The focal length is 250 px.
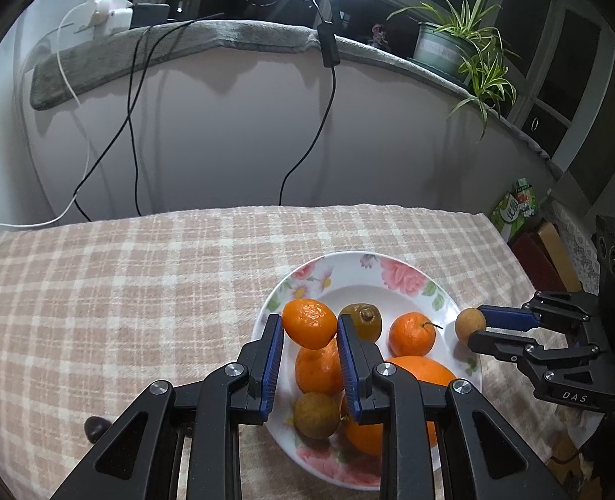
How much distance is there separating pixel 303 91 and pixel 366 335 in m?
0.326

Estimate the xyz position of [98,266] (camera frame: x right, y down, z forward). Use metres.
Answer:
(-0.189, 0.013, 0.170)

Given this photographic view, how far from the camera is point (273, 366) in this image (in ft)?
0.280

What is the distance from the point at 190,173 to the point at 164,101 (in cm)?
12.9

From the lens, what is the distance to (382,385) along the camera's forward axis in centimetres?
7.2

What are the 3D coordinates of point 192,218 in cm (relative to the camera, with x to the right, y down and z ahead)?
(-11.6, -3.3, 23.7)

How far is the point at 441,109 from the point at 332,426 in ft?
1.652

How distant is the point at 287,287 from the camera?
170 millimetres

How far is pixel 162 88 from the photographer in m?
0.245

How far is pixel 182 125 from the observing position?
0.298 metres

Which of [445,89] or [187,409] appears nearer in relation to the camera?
[187,409]

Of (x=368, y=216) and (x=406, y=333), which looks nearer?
(x=406, y=333)

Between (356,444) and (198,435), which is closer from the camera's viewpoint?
(198,435)

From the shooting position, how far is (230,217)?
247mm

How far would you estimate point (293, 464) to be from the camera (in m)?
0.115

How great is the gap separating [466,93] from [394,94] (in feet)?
0.548

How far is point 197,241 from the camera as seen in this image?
21.7cm

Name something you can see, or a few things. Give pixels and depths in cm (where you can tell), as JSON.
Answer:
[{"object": "stemmed mandarin", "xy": [411, 333], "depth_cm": 16.2}, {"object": "plate", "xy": [396, 267], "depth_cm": 20.7}, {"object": "small mandarin", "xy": [309, 323], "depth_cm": 11.2}, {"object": "checked tablecloth", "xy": [131, 280], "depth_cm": 17.3}, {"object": "dark little fruit", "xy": [95, 427]}, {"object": "brownish round fruit", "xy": [316, 415], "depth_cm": 10.9}]
